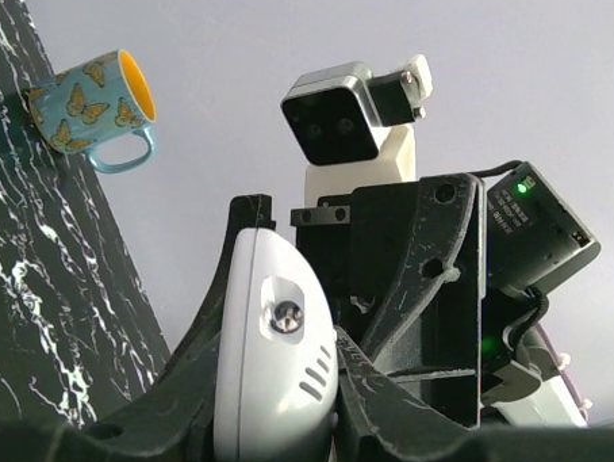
Input: the depth at the point at (34, 168) in cm?
Output: 54.3
Input: Please report the distance between the lens and the point at (214, 412). I need it in cm.
Output: 8.3
Input: The point at (342, 325) to the point at (214, 412), how far in cm?
Output: 16.4
Input: distance from camera to the point at (342, 325) in cm?
Output: 24.4
Input: Could you tell me how far apart the point at (472, 29) and the point at (463, 141) really are in cm?
Output: 14.9
Input: What's the distance between the point at (323, 325) and the point at (34, 168) in cm?
Output: 54.4
Input: Determine the additional camera distance of the point at (463, 141) over the point at (323, 325). I need it in cm.
Output: 67.1
Input: From where this photo was taken, how far away is the point at (551, 327) in cm?
Output: 79.6
